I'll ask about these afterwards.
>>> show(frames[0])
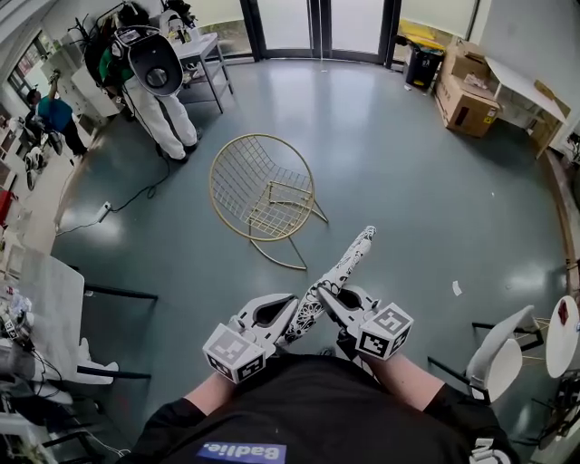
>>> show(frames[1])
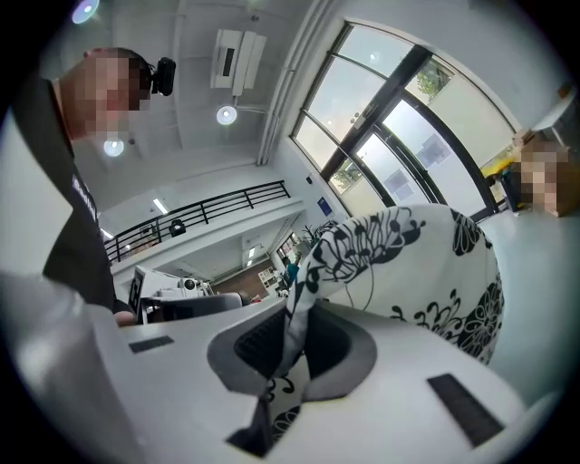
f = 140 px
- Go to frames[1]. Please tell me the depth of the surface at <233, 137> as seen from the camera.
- The depth of the surface at <233, 137> is 375 cm.
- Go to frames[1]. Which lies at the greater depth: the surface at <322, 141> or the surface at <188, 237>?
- When the surface at <322, 141> and the surface at <188, 237> are compared by camera distance, the farther is the surface at <322, 141>.
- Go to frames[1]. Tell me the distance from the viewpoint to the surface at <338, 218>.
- From where the picture was taken, the surface at <338, 218> is about 291 cm away.
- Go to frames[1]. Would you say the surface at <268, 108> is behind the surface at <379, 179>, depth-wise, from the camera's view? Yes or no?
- yes
